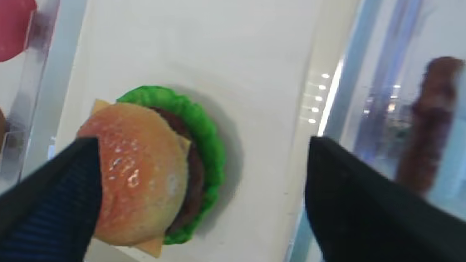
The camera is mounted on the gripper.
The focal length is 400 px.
To center on the orange-brown bun disc seen at <144, 162>, the arm must translate left.
From the fingertips, the distance to the ruffled green lettuce seen at <149, 96> comes to 198 mm.
In this image, the depth of the orange-brown bun disc seen at <144, 162> is roughly 247 mm.
